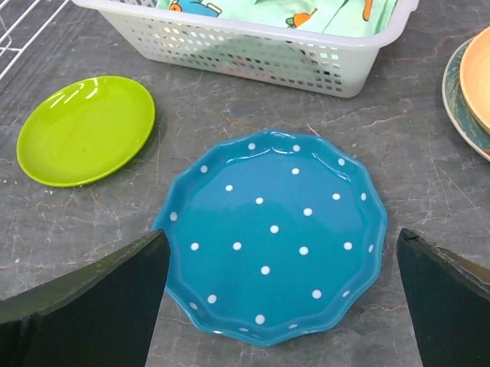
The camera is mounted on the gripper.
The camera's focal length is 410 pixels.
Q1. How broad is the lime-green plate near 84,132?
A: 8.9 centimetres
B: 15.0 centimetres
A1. B

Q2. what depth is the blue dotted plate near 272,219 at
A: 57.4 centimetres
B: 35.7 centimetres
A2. B

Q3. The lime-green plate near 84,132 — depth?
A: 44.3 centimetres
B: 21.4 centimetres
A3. A

